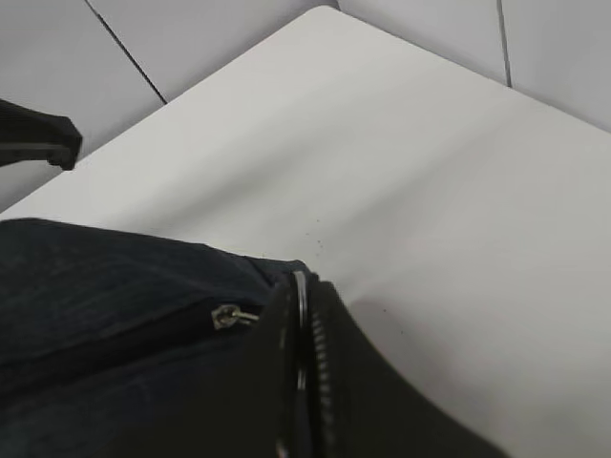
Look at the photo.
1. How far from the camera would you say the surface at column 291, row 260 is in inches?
15.6 in.
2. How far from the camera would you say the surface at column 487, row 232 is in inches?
13.1 in.
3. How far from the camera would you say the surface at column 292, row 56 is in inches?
25.3 in.
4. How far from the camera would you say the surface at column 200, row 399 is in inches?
2.8 in.
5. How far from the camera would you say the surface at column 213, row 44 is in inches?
27.9 in.
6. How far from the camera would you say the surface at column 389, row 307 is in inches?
12.8 in.
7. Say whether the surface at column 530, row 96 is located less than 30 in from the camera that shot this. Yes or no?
Yes.
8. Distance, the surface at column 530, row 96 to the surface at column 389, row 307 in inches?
9.2 in.
